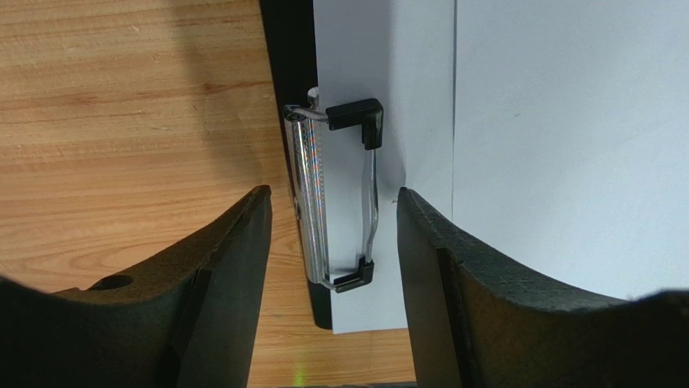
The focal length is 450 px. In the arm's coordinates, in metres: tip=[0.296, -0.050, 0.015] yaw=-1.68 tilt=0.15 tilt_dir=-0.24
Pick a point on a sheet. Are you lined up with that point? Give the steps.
Sheet: pixel (613, 27)
Going straight down, the gripper lands at: (333, 188)
Error right in the image ~ 0.072 m
Error up in the image ~ 0.060 m
Image right, in the arm's axes = (cos(yaw), sin(yaw)) = (cos(-1.68), sin(-1.68)) = (-0.109, -0.994)
Image up, in the arm's axes = (-sin(yaw), cos(yaw)) = (0.994, -0.109)
Move = error right * image right + error up * image up = 0.072 * (-0.109, -0.994) + 0.060 * (0.994, -0.109) = (0.052, -0.078) m
Target = tip + move = (0.296, -0.050) + (0.052, -0.078) = (0.348, -0.128) m
Distance to move = sqrt(0.052**2 + (-0.078)**2) = 0.094 m
Lined up (within 0.02 m)? 0.094 >= 0.02, so no
